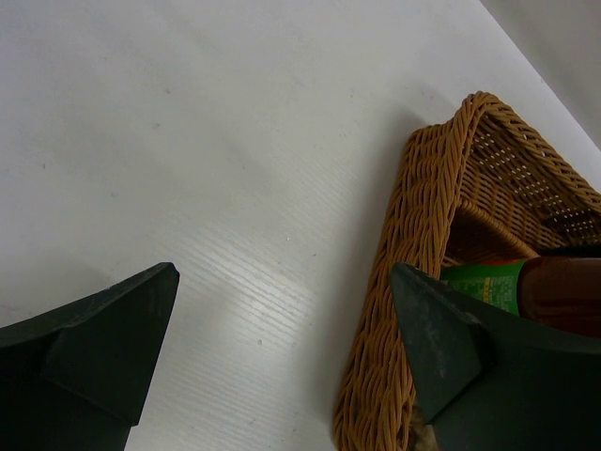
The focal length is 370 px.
Estimate depth: the point at (338, 224). (in centimeters) Tell me briefly.
=> Roughly 26.8 cm.
Estimate, in the real 3D scene, the distance from the point at (593, 119) to the point at (72, 234). (in centimeters) Tell me briefly.
=> 63.1 cm or so.
farther from camera: the point at (347, 74) or the point at (593, 119)? Tell me briefly.
=> The point at (593, 119) is the farther one.
Distance of the point at (571, 69) from the lens in centimeters? Tell me briefly.
=> Maybe 46.3 cm.
